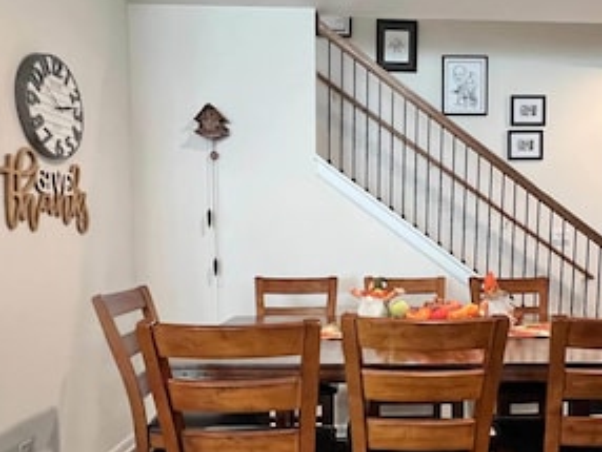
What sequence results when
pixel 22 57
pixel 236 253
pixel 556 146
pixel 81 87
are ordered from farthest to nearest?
1. pixel 556 146
2. pixel 236 253
3. pixel 81 87
4. pixel 22 57

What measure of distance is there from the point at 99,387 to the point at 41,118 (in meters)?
1.36

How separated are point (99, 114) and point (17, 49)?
2.49 ft

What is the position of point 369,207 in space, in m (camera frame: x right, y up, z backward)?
(0.46, 0.10, -3.58)

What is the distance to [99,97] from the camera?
11.0ft

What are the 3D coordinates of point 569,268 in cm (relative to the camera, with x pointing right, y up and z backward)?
(221, -35, -428)

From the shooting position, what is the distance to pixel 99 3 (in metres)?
3.39

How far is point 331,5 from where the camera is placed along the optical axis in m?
3.57

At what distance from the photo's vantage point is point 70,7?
10.0ft

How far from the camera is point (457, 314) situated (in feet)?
7.16

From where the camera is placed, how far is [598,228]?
172 inches

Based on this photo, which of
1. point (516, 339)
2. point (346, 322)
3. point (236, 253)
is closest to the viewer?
point (346, 322)

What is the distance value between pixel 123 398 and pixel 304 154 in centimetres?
182

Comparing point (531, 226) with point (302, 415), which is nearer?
point (302, 415)

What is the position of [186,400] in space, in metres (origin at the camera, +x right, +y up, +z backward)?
(-0.28, -0.46, -1.47)

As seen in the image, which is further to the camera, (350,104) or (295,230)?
(350,104)

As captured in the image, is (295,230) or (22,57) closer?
(22,57)

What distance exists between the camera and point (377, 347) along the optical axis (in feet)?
4.48

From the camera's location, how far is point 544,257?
4330mm

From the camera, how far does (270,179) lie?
3693 mm

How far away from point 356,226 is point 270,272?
636 millimetres

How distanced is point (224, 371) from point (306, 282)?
1.36 m

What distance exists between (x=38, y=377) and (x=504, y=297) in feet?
6.85
